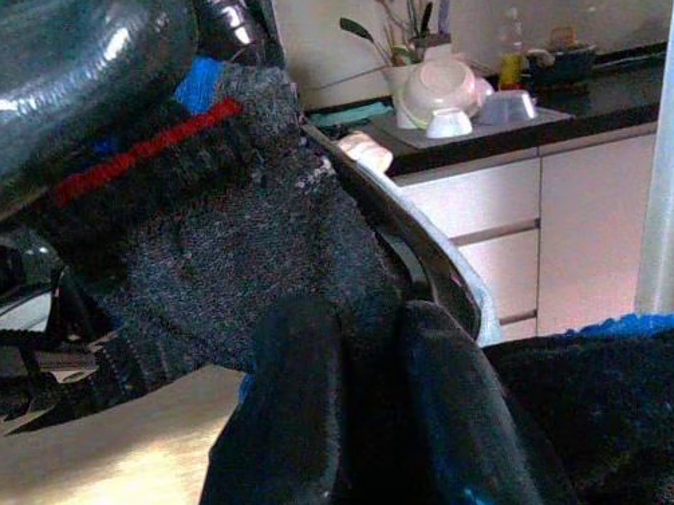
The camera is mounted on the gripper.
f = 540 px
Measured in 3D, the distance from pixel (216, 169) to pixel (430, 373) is 56 mm.
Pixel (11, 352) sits 115 mm from the camera.
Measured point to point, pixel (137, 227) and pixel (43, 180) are 34 mm apart.
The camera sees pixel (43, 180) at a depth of 68 mm.
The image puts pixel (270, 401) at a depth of 65 mm.
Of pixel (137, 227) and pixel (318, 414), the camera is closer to pixel (318, 414).
